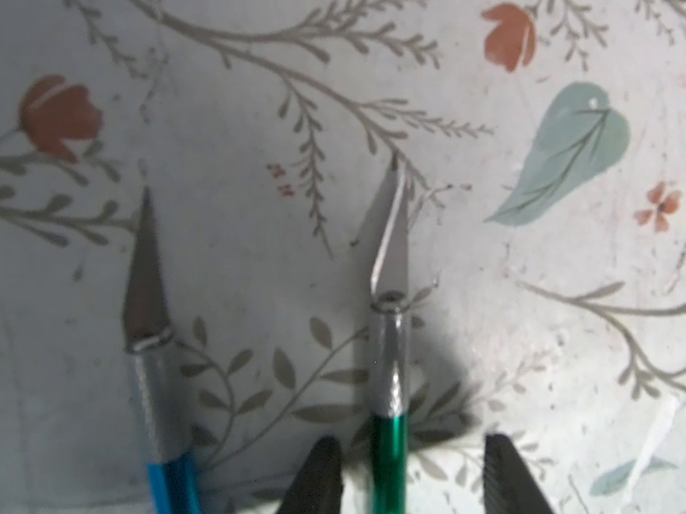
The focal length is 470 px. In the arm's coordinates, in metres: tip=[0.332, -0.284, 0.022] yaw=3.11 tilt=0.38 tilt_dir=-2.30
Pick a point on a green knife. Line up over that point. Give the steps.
Green knife: at (387, 499)
Going straight down, the gripper lands at: (406, 455)
Offset right in the image ≈ -0.005 m
Offset up in the image ≈ -0.009 m
Image right, in the arm's axes = (cos(yaw), sin(yaw)) = (cos(3.11), sin(3.11)) = (-1.000, 0.032)
Image up, in the arm's axes = (-sin(yaw), cos(yaw)) = (-0.032, -1.000)
Move = offset right · image right + offset up · image up = -0.005 · (-1.000, 0.032) + (-0.009) · (-0.032, -1.000) = (0.005, 0.009) m
Goal = tip + move = (0.332, -0.284) + (0.005, 0.009) = (0.337, -0.275) m
Length of the move = √(0.005² + 0.009²) = 0.010 m
Lined up already (within 0.02 m)? 0.010 < 0.02, so yes
